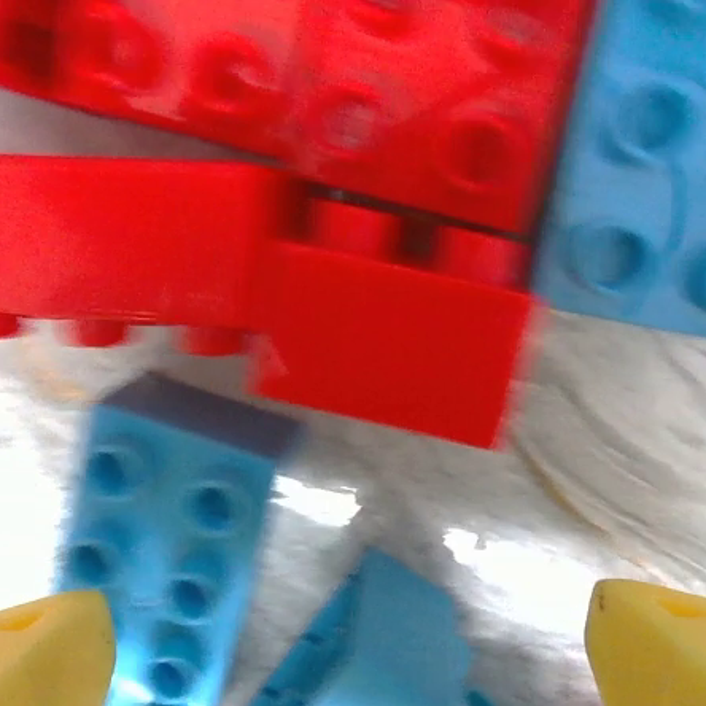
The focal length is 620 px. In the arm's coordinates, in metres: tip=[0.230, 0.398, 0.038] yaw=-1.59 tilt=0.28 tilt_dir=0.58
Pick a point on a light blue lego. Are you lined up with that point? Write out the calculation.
Light blue lego: pixel (366, 687)
Where the gripper would land: (349, 614)
Gap right in the picture ≈ 0.003 m
Gap up in the picture ≈ -0.007 m
Picture right, in the arm's axes = (cos(yaw), sin(yaw)) = (cos(-1.59), sin(-1.59)) = (-0.019, -1.000)
Picture up, in the arm's axes = (-sin(yaw), cos(yaw)) = (1.000, -0.019)
Move = gap right × picture right + gap up × picture up = 0.003 × (-0.019, -1.000) + (-0.007) × (1.000, -0.019) = (-0.007, -0.003) m
Goal = tip + move = (0.230, 0.398) + (-0.007, -0.003) = (0.223, 0.395) m
Length of the move = √((-0.007)² + (-0.003)²) = 0.008 m
Lined up (within 0.02 m)? 0.008 < 0.02, so yes
